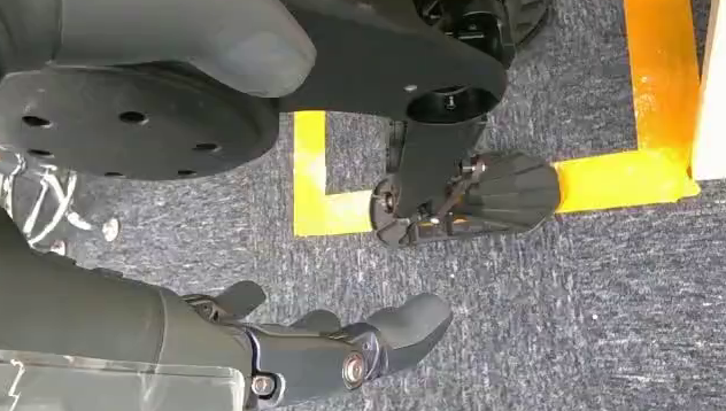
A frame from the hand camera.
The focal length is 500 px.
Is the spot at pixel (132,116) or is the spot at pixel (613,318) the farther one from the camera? spot at pixel (613,318)
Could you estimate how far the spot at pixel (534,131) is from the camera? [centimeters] 62.8
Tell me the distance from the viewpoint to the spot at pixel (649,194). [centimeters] 56.2
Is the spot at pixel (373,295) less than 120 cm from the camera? Yes.
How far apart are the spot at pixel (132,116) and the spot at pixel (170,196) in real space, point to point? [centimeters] 83.2
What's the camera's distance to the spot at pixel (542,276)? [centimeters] 60.2
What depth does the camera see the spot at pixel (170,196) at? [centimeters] 93.6
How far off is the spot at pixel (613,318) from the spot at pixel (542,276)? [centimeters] 8.2
